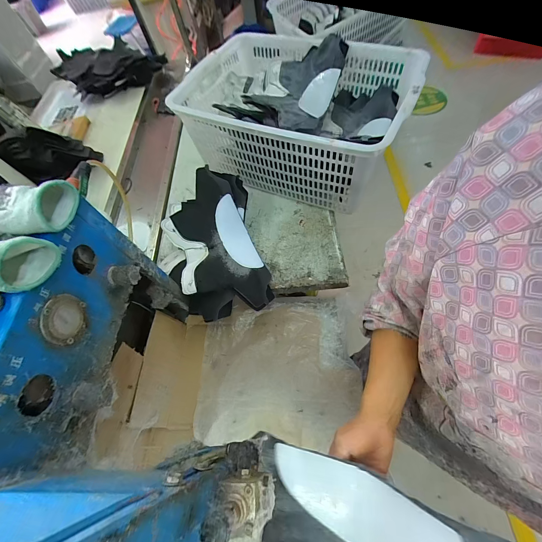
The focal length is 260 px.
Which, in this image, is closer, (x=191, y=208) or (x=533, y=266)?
(x=533, y=266)

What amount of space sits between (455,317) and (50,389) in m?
0.424

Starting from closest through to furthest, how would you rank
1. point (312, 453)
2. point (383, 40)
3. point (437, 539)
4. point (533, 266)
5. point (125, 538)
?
point (125, 538), point (533, 266), point (437, 539), point (312, 453), point (383, 40)

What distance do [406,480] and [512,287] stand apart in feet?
3.886

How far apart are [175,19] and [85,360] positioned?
145.4cm

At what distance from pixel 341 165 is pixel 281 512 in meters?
0.621

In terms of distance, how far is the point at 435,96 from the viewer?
1861 mm

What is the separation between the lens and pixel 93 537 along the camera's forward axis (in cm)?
10.9

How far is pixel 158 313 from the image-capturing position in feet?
2.056

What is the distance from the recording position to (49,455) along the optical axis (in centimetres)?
27.6

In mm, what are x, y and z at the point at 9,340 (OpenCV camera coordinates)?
(-254, 67, 253)

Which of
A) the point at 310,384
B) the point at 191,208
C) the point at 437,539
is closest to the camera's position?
the point at 437,539

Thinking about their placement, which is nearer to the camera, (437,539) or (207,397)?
(437,539)

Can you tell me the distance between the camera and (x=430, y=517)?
0.839ft

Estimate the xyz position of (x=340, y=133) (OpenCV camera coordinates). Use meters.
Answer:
(0.197, -0.389, 0.739)

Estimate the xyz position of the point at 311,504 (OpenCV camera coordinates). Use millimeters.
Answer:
(52, 300, 335)

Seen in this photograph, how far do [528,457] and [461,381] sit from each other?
0.063 m

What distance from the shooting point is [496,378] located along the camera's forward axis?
0.669ft

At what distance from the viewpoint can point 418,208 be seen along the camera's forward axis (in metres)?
0.278

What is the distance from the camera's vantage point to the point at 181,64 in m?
1.290

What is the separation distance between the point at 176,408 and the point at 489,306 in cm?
62.6

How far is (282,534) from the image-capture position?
0.344 meters

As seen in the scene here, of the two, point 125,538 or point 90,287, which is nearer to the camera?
point 125,538
